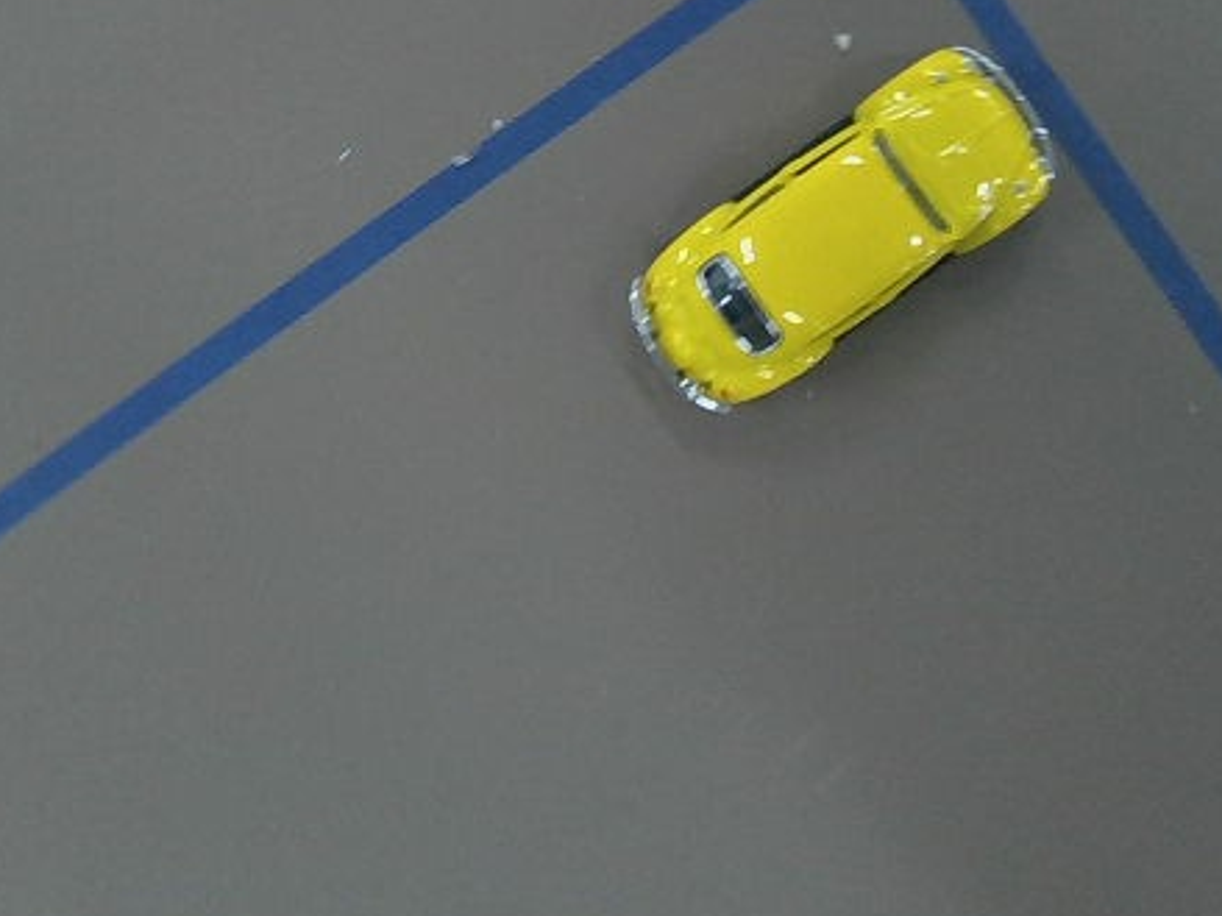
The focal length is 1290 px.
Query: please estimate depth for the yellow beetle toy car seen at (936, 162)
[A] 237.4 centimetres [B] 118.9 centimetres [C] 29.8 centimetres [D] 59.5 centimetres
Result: C
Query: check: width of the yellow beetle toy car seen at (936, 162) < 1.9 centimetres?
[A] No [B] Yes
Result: A
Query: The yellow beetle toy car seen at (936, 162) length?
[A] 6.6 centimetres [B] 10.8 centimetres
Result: B
